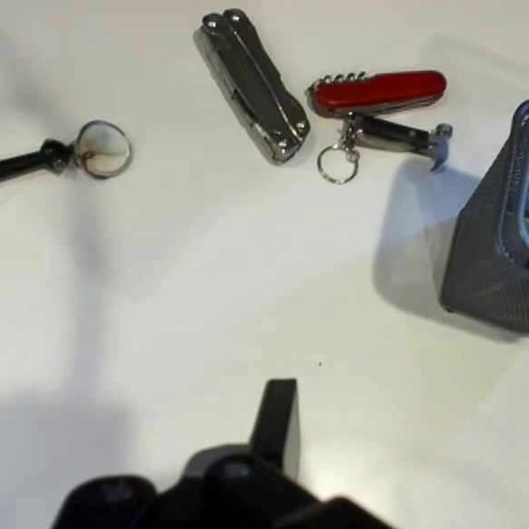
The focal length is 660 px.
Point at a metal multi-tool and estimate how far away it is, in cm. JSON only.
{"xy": [270, 111], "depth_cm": 39.7}
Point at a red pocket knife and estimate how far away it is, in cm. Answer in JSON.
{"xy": [394, 91], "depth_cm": 42.7}
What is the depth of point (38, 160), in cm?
36.5
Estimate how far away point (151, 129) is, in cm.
39.6
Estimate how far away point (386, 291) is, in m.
0.41
